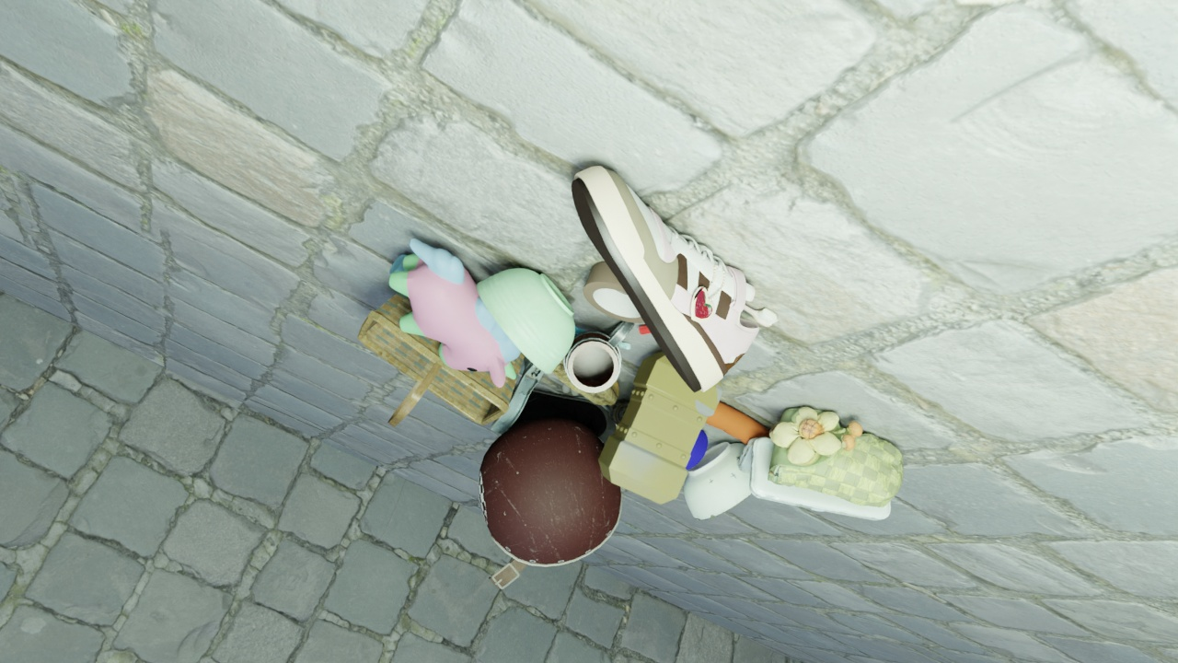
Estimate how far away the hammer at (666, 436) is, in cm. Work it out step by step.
Edges: (667, 358), (611, 482)
Actual size across the line of sight ≈ 20.6 cm
Apparent size = √((667 − 611)² + (482 − 358)²) = 136 px
Focal length ≈ 840 px
Distance from the camera = focal length × actual size / apparent size = 840 × 20.6 / 136 = 127.2 cm
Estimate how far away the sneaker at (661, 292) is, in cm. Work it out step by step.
Edges: (571, 182), (754, 340)
Actual size across the line of sight ≈ 25.2 cm
Apparent size = √((754 − 571)² + (340 − 182)²) = 242 px
Distance from the camera = focal length × actual size / apparent size = 840 × 25.2 / 242 = 87.5 cm
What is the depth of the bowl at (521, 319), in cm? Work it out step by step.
Edges: (492, 275), (562, 361)
Actual size across the line of sight ≈ 14.2 cm
Apparent size = √((562 − 492)² + (361 − 275)²) = 111 px
Distance from the camera = focal length × actual size / apparent size = 840 × 14.2 / 111 = 107.5 cm
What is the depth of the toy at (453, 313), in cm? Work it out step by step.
Edges: (409, 242), (502, 386)
Actual size across the line of sight ≈ 23.4 cm
Apparent size = √((502 − 409)² + (386 − 242)²) = 171 px
Distance from the camera = focal length × actual size / apparent size = 840 × 23.4 / 171 = 114.9 cm
